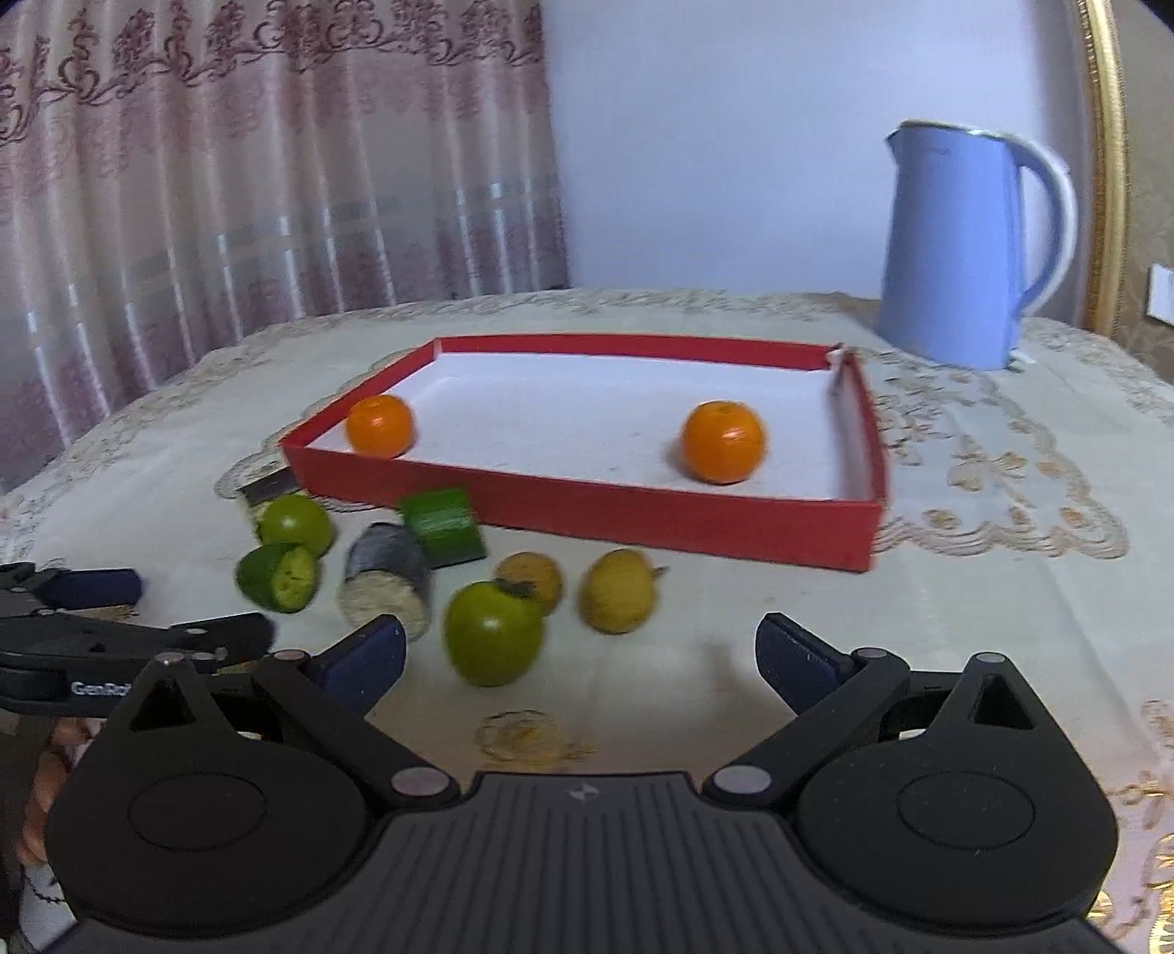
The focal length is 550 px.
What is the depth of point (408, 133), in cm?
90.1
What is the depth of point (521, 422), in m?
0.336
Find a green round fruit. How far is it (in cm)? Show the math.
Pixel: (492, 632)
Endpoints: (444, 632), (544, 632)
Apparent span = 544 - 444 = 100 px
Actual span ~ 3.1 cm
Distance from the camera = focal length * actual span / apparent span = 550 * 3.1 / 100 = 17.1 cm
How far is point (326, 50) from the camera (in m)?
0.720
